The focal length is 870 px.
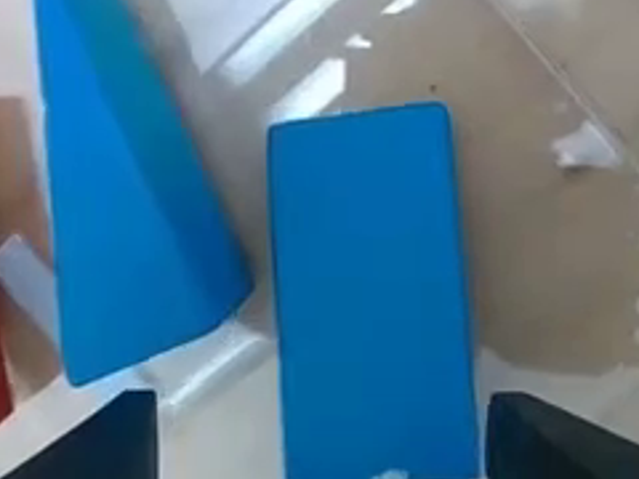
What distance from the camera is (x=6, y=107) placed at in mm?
155

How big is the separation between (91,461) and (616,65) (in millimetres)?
105

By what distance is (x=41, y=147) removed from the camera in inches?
6.14

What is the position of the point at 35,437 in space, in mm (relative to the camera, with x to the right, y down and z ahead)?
(-57, 40, 166)

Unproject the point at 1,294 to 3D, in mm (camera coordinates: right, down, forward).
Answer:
(-61, 10, 160)

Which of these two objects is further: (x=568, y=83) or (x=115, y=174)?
(x=568, y=83)

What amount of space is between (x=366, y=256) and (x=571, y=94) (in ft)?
0.14

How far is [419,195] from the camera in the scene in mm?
135

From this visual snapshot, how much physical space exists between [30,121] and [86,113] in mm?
42

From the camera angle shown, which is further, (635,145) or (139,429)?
(635,145)

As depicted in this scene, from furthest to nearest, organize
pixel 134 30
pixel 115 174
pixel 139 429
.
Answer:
pixel 134 30 > pixel 115 174 > pixel 139 429

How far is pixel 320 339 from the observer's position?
0.437 feet

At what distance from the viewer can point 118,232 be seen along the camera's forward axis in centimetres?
12.2

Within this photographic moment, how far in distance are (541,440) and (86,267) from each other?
68 millimetres

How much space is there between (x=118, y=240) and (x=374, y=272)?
0.04 metres

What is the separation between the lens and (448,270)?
132mm

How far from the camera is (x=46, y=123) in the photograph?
12.1 centimetres

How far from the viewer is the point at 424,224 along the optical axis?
0.438 ft

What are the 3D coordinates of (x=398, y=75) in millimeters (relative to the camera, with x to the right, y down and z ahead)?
(13, -27, 147)

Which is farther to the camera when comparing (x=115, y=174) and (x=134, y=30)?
(x=134, y=30)

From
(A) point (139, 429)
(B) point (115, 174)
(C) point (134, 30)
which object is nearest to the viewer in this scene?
(A) point (139, 429)

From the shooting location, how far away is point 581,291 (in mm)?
149
